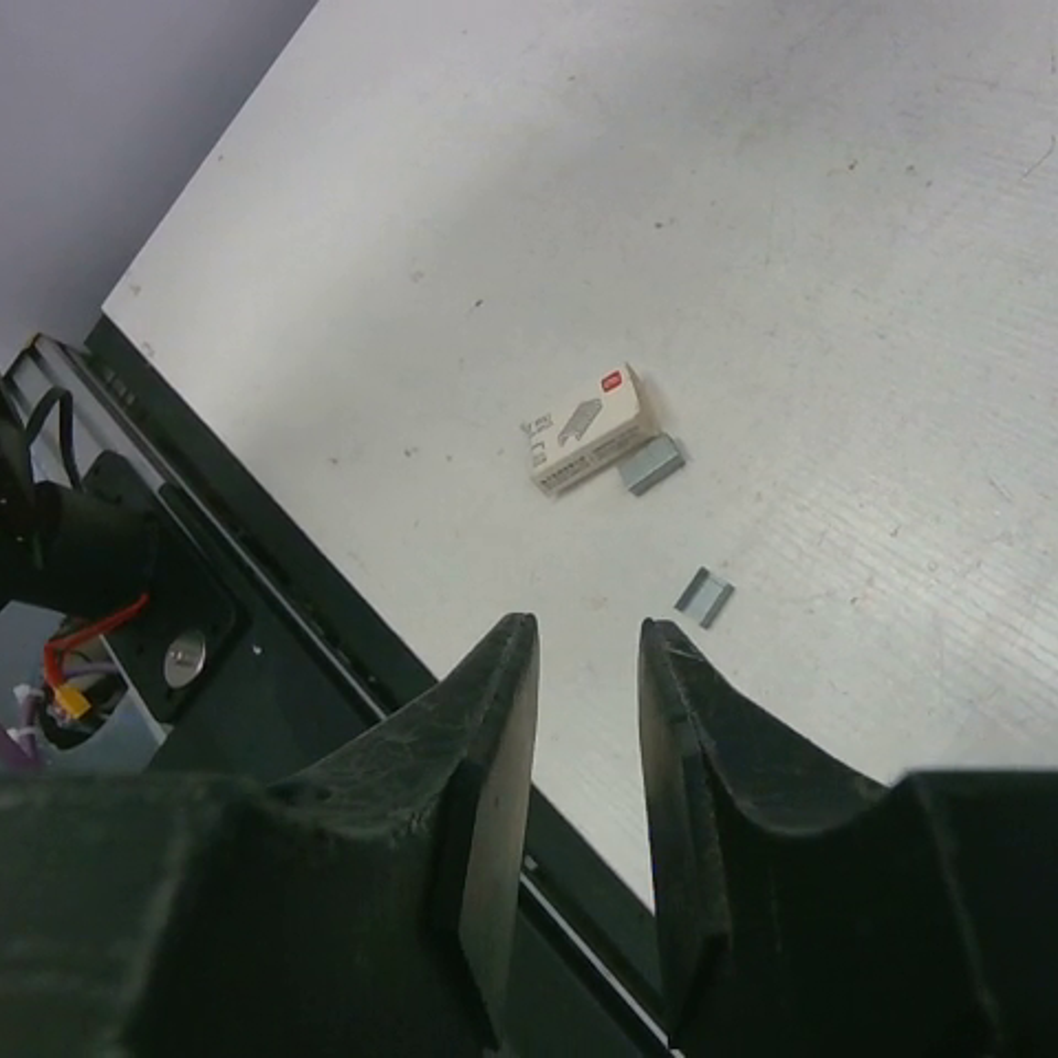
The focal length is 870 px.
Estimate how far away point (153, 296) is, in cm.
59.5
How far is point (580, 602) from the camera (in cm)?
33.7
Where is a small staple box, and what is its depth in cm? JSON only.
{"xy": [600, 419], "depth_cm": 34.0}
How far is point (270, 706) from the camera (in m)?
0.400
